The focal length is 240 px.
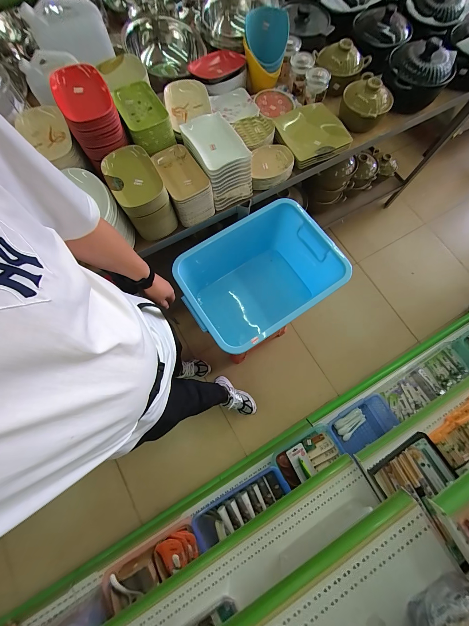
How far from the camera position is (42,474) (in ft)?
0.808

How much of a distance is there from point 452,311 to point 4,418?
75.18 inches

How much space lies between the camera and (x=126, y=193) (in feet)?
2.174

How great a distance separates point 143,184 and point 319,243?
584 millimetres

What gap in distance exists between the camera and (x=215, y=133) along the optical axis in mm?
723

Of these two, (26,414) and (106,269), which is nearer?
(26,414)

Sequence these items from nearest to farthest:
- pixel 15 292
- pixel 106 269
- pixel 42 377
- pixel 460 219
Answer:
1. pixel 15 292
2. pixel 42 377
3. pixel 106 269
4. pixel 460 219

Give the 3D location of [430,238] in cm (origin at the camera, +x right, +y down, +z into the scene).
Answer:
(129.5, -49.0, 159.9)

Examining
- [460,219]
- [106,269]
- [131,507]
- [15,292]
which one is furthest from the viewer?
[460,219]

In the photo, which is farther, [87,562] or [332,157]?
[87,562]

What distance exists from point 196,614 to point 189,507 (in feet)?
1.281

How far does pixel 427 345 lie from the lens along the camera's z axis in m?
1.305

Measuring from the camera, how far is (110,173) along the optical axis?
0.658 m

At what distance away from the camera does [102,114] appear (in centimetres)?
62.4

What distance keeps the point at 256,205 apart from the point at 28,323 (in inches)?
30.55

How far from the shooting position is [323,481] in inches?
31.56

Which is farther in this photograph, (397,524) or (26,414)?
(397,524)

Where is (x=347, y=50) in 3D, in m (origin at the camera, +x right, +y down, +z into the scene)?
(0.412, -0.958, 0.884)

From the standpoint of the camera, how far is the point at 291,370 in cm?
138.3

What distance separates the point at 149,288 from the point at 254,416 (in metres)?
0.985

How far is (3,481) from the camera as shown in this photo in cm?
21.1

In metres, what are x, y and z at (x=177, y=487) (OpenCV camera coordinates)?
(-0.283, 0.861, 1.194)

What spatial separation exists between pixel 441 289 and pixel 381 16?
134.2 cm
